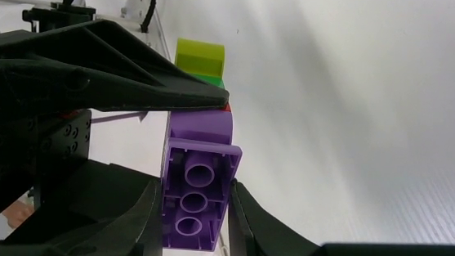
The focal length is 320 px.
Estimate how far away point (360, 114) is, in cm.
23.1
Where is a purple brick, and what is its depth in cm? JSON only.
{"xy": [202, 160], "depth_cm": 13.9}
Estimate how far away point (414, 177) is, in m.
0.204
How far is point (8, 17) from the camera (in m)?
0.689
